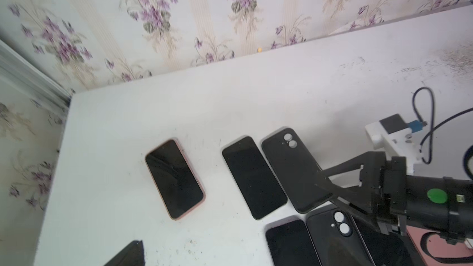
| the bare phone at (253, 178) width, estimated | 0.069 m |
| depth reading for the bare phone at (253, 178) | 0.362 m |
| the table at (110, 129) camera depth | 0.453 m |
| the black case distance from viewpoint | 0.365 m |
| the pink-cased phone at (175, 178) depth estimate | 0.376 m |
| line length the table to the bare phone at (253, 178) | 0.360 m |
